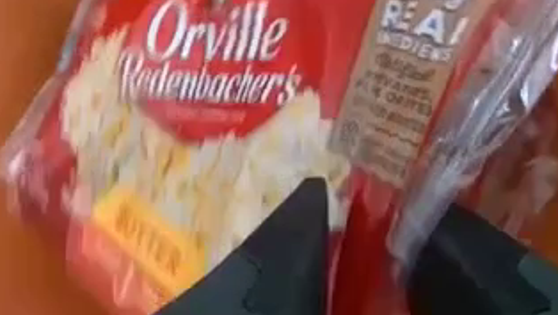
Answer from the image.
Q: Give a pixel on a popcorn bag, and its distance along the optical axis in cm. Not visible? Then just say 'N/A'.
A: (x=201, y=114), 15.6 centimeters
